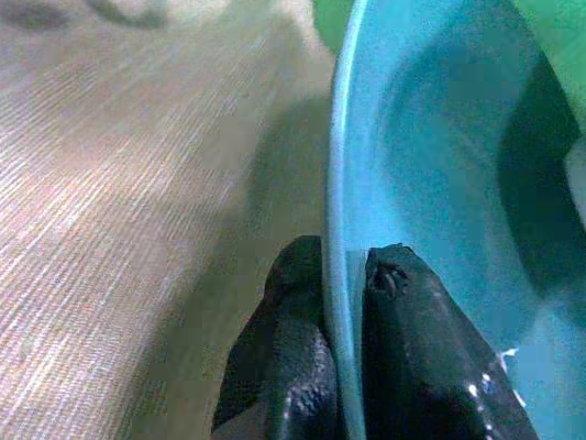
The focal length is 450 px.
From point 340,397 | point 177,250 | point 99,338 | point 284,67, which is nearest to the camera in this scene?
point 340,397

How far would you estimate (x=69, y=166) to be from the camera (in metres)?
0.135

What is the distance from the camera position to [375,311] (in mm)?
69

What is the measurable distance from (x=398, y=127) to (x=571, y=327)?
10.9 centimetres

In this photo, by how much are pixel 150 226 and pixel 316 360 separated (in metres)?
0.088

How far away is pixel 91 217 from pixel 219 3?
6.54 inches

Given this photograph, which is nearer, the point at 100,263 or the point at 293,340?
the point at 293,340

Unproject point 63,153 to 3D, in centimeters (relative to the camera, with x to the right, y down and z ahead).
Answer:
(-6.9, -2.0, 13.7)

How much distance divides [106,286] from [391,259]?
76 mm

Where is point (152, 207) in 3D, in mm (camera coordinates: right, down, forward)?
(-43, -4, 139)

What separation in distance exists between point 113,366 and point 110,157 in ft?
0.226

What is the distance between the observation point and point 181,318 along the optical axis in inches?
4.71

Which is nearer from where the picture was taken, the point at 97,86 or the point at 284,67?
the point at 97,86

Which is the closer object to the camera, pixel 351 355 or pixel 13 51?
pixel 351 355

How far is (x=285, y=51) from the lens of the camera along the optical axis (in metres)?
0.251

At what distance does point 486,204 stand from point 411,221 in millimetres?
47

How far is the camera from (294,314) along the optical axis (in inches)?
2.59

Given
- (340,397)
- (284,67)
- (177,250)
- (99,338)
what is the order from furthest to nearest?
(284,67)
(177,250)
(99,338)
(340,397)

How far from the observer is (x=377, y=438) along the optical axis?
6.1 cm

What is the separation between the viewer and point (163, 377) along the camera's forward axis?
4.25 inches

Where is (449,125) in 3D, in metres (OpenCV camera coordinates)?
(0.053, -0.032, 0.150)

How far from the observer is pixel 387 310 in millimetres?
68

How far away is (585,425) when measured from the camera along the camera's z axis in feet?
0.503
